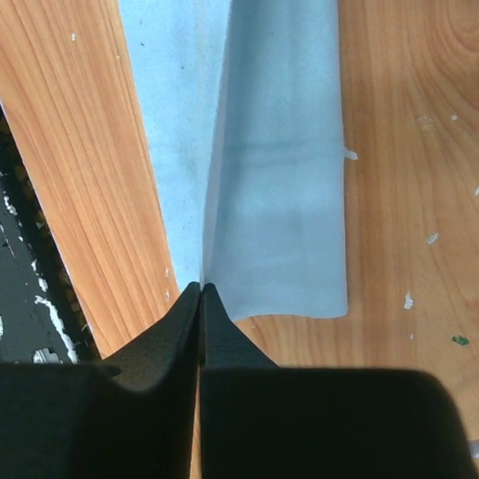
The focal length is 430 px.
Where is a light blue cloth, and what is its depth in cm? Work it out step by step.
Position in the image: (239, 79)
Endpoints: (151, 162), (344, 153)
Apparent span = √((344 - 151)² + (162 - 153)²) = 193 px
Physical span ≈ 6.7 cm
Distance from the camera = focal length × physical span / apparent span = 430 × 6.7 / 193 = 14.9 cm
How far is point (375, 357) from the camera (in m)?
0.171
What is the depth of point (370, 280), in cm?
15.8
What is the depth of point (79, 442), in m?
0.032
